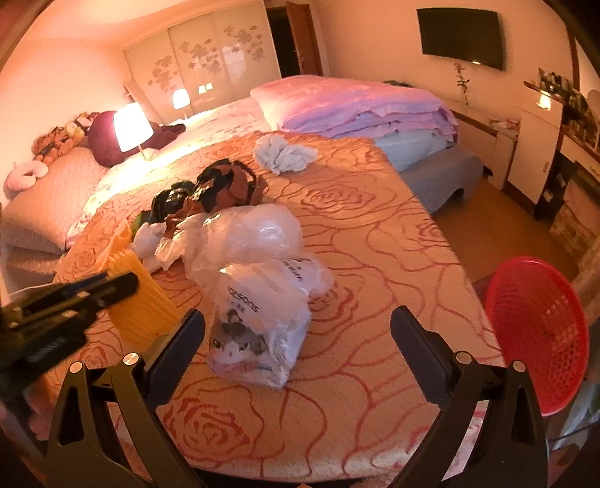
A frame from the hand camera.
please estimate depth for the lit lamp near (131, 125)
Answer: 67.8 cm
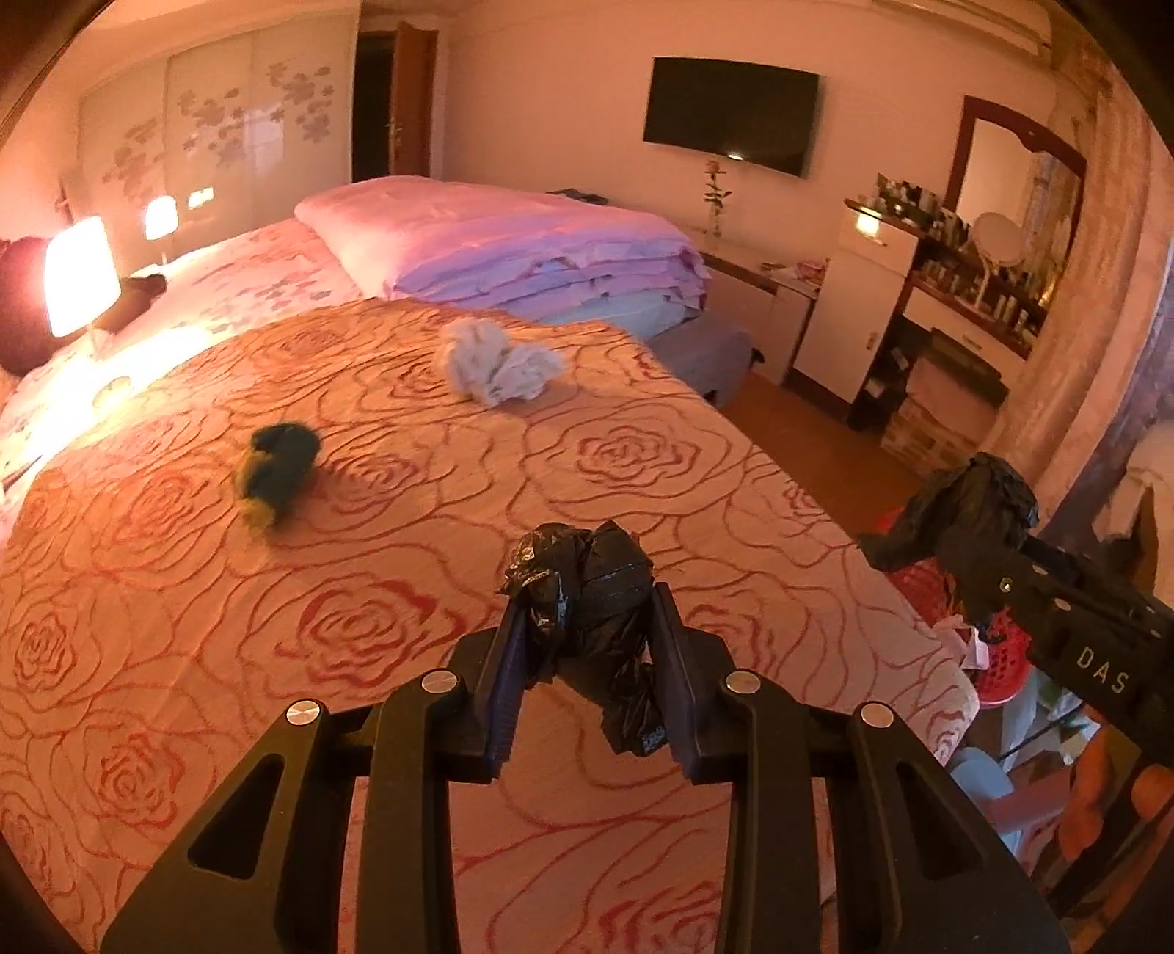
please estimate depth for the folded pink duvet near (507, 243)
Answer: 73.6 cm
